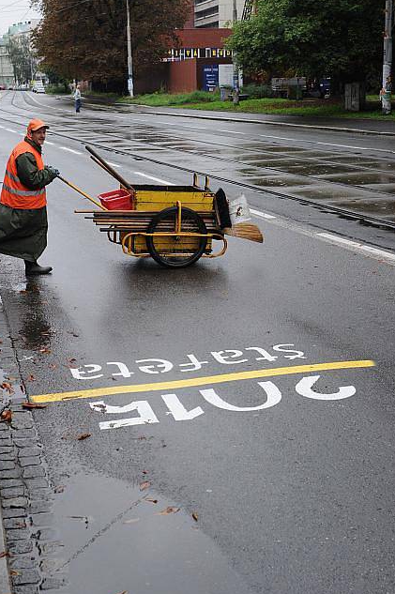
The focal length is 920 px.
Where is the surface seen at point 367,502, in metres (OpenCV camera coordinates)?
(0.79, 0.96, 4.30)

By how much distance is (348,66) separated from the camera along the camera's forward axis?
38.5 m

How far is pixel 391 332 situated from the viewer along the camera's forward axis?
7014 mm

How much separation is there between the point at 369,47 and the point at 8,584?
122ft

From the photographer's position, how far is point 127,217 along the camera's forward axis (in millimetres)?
9309

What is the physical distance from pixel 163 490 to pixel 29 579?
3.11 feet

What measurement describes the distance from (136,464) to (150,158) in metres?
17.5

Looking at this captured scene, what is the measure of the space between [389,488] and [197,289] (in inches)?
172

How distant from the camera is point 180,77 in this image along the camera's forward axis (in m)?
73.5

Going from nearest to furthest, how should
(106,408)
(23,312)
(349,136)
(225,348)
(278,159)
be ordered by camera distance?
(106,408) < (225,348) < (23,312) < (278,159) < (349,136)

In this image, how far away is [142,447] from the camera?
4.98 meters

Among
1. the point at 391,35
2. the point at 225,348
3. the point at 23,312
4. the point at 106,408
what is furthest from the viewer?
the point at 391,35

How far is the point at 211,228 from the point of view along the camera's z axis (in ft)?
31.2

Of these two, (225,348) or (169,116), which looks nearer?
(225,348)

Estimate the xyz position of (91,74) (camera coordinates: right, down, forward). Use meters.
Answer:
(-8.67, -18.18, 74.39)

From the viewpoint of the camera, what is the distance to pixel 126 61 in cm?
7404

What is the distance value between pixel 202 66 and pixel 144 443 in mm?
67106

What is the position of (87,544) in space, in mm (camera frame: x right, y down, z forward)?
(-473, 1068, 3971)

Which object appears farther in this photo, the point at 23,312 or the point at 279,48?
the point at 279,48

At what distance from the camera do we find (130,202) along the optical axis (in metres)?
9.49

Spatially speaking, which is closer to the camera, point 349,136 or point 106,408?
point 106,408

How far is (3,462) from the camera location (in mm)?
4803

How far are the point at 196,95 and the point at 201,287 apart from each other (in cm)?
5430
